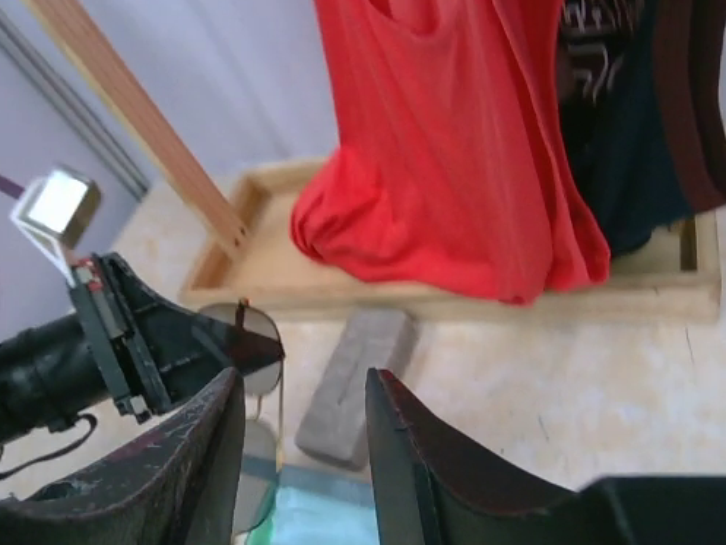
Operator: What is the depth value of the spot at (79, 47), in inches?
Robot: 21.8 in
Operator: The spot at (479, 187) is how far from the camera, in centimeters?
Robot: 46.2 cm
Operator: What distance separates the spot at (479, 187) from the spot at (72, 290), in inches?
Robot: 12.1 in
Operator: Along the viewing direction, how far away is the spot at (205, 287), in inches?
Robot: 28.6 in
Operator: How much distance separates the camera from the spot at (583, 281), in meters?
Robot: 0.405 m
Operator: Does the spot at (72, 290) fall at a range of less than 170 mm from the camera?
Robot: No
